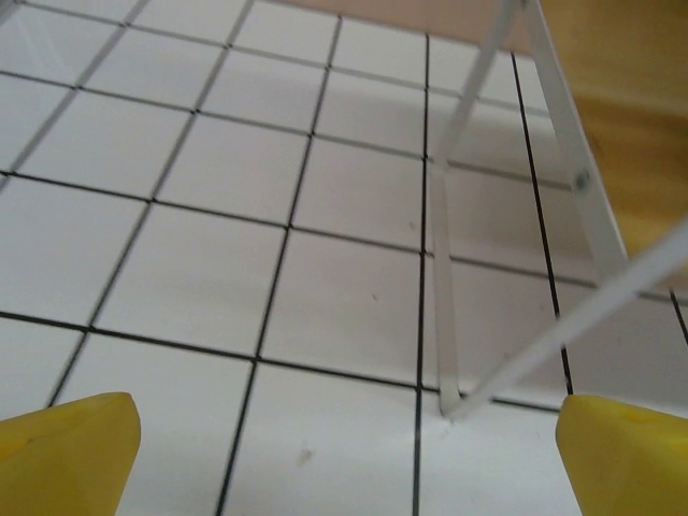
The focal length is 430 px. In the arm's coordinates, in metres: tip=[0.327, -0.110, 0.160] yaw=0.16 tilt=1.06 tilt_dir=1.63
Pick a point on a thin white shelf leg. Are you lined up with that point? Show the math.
Thin white shelf leg: pixel (443, 280)
Spot straight below the gripper: (295, 489)
Gap right in the image ≈ 0.095 m
Gap up in the image ≈ 0.133 m
Image right, in the arm's axes = (cos(yaw), sin(yaw)) = (cos(0.16), sin(0.16)) = (0.987, 0.159)
Image up, in the arm's axes = (-sin(yaw), cos(yaw)) = (-0.159, 0.987)
Move = gap right × image right + gap up × image up = 0.095 × (0.987, 0.159) + 0.133 × (-0.159, 0.987) = (0.073, 0.146) m
New position = tip + move = (0.327, -0.110) + (0.073, 0.146) = (0.400, 0.036) m
Distance to move = √(0.073² + 0.146²) = 0.163 m
Lined up (within 0.02 m)? 0.163 ≥ 0.02, so no
